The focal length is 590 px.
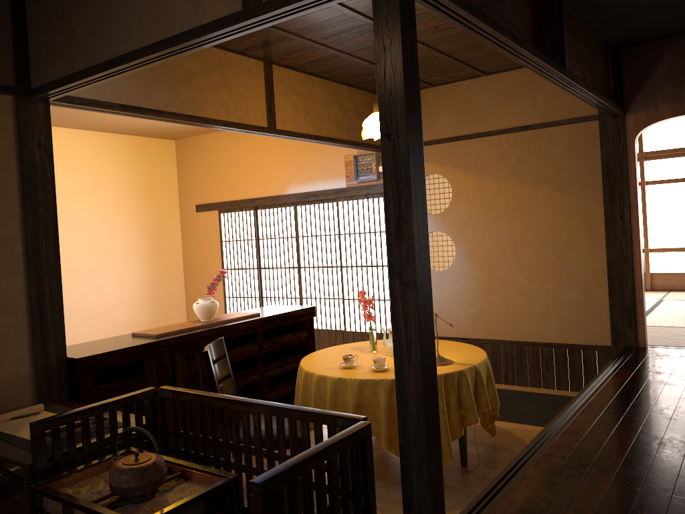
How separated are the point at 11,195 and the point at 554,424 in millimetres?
3248

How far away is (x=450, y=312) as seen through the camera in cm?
614

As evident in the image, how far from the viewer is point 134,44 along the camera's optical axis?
9.05 feet

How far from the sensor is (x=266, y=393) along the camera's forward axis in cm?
461

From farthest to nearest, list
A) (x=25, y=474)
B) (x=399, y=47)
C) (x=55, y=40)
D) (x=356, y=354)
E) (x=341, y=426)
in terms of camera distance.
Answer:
1. (x=356, y=354)
2. (x=55, y=40)
3. (x=25, y=474)
4. (x=341, y=426)
5. (x=399, y=47)

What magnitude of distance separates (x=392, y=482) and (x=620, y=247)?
2943 mm

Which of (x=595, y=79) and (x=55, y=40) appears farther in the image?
(x=595, y=79)

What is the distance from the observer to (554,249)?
18.1 ft

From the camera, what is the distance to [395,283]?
78.5 inches

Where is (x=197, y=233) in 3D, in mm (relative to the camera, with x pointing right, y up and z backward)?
(-2035, 83, -8333)

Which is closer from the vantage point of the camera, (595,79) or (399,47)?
(399,47)

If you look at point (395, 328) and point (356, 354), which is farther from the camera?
point (356, 354)

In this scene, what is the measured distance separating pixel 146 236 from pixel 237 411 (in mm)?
6102

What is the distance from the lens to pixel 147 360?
12.3 ft

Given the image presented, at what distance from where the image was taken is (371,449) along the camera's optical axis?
6.57 ft

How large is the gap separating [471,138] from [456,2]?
370 centimetres

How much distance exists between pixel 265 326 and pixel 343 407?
118cm

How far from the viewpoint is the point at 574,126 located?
5351 mm

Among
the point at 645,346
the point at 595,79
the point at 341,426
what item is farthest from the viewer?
the point at 645,346

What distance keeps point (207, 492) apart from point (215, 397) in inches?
20.0

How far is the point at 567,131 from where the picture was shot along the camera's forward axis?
17.7ft

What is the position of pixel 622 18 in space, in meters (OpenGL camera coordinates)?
(2.05, 1.62, -4.34)

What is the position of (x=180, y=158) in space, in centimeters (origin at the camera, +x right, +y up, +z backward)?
(-232, 115, -847)
